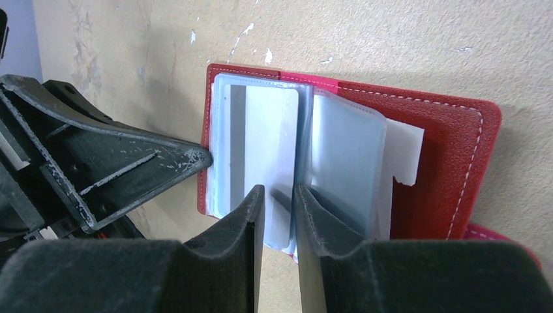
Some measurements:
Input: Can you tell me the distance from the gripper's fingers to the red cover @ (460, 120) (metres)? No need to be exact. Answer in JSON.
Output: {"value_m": 0.09}
